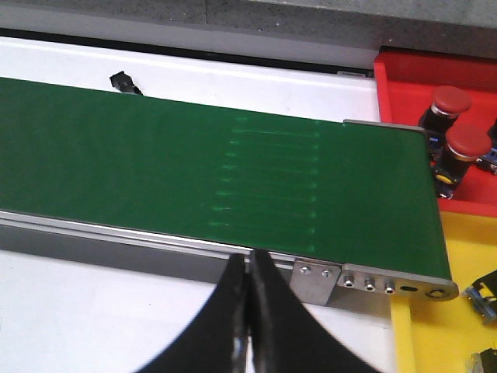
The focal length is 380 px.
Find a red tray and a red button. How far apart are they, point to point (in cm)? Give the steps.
Red tray: at (408, 75), depth ≈ 50.2 cm
Red button: at (451, 100), depth ≈ 37.6 cm
Gap across the image ≈ 5.9 cm
Depth gap = 50.2 − 37.6 = 12.6 cm
Distance = √(gap across the image² + depth gap²) = √(5.9² + 12.6²) = 13.9 cm
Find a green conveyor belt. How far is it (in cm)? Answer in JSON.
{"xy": [328, 190], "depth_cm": 31.4}
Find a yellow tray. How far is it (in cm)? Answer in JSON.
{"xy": [439, 336], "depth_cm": 30.7}
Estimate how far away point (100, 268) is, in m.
0.340
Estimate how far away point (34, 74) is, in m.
0.516
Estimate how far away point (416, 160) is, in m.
0.337
